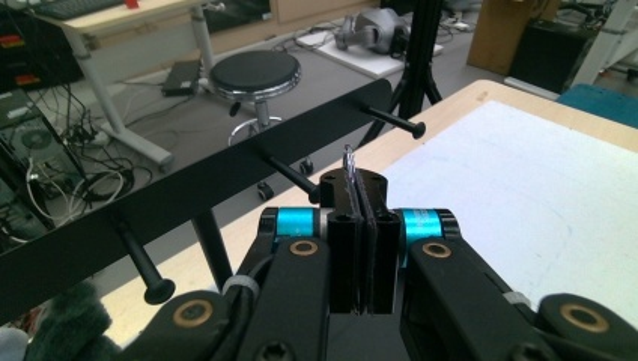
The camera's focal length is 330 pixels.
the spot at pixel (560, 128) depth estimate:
49 centimeters
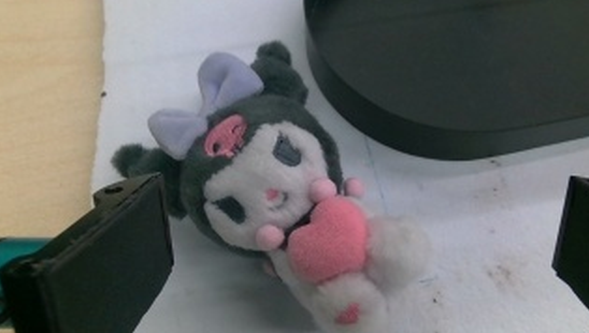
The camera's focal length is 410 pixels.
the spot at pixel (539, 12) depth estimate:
23 centimeters
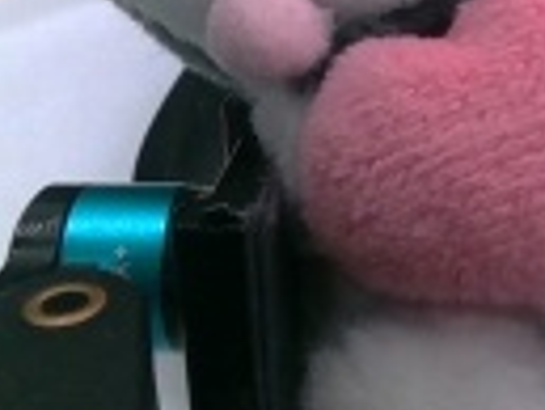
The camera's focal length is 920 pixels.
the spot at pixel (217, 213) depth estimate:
8 centimeters
